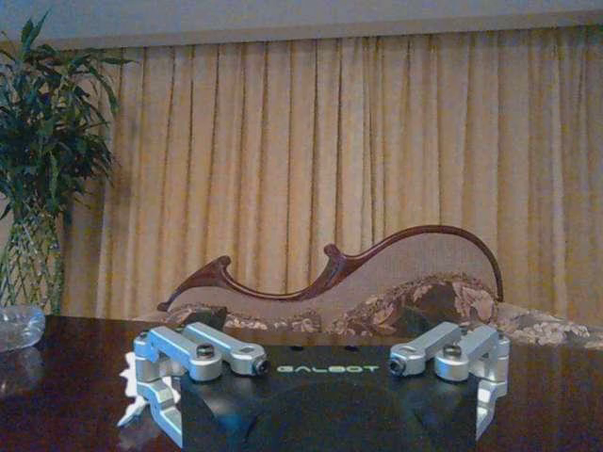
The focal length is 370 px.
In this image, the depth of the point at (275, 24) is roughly 2.24 meters.
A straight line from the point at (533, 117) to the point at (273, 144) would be 1.65 meters long.
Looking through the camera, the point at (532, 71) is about 2.30 meters away.
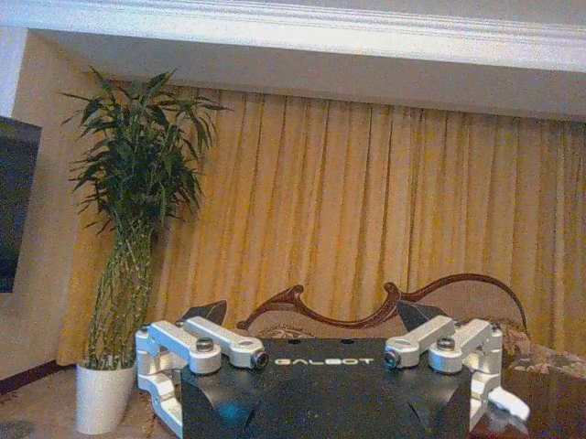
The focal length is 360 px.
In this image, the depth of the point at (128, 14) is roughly 2.18 meters.
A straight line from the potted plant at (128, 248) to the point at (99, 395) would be 0.81 meters long.
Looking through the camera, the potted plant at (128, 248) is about 2.10 meters away.
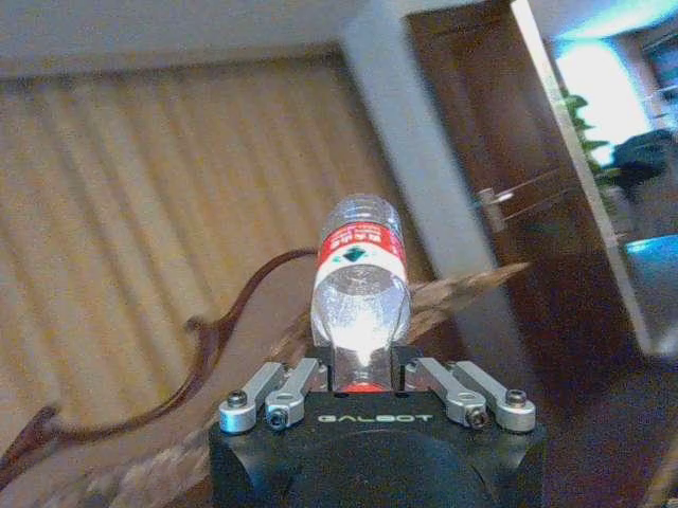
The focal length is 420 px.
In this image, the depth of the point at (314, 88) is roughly 2.54 meters.
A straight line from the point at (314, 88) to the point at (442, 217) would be 1.12 meters long.
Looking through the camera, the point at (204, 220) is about 2.04 meters away.
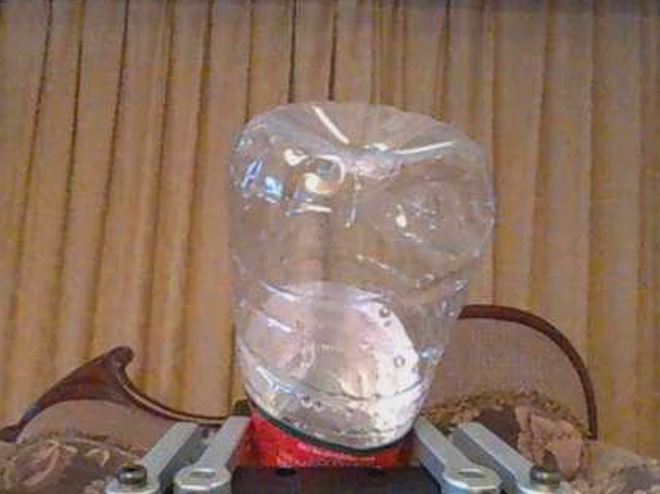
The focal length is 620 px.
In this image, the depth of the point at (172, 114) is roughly 2.43 meters.
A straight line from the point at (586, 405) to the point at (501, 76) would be 1.32 meters long.
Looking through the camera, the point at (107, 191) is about 2.41 meters away.
